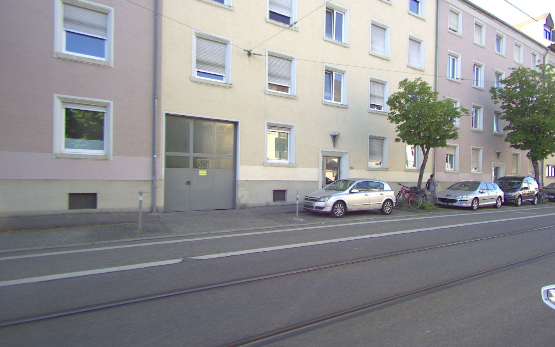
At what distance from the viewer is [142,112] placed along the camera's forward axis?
10488mm

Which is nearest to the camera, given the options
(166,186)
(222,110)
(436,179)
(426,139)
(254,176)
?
(166,186)

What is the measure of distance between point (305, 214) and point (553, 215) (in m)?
10.5

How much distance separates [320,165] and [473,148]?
15444 mm

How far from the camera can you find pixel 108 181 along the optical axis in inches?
392

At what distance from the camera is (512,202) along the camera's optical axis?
57.9ft

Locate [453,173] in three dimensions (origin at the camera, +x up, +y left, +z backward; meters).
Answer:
(0.15, -12.69, -20.73)

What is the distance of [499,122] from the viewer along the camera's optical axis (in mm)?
24173

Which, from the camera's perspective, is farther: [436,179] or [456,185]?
[436,179]

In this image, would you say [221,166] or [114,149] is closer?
[114,149]

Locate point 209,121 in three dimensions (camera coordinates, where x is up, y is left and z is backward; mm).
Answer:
(2219, 2978, -12028)

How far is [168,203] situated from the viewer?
11240 mm

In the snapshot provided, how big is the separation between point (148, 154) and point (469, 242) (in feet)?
34.0

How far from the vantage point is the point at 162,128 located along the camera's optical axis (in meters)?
10.8

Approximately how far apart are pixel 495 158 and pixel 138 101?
1056 inches

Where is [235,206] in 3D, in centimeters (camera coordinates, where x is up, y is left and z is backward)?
(-127, 194, -1243)

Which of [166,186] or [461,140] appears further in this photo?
[461,140]

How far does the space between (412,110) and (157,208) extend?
37.2 feet

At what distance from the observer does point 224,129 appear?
14.1 meters

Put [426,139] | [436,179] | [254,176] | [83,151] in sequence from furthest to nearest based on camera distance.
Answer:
[436,179], [426,139], [254,176], [83,151]

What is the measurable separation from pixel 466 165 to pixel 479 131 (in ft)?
10.7

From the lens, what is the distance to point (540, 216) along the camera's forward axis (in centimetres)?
1146

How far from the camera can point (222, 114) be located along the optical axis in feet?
39.3
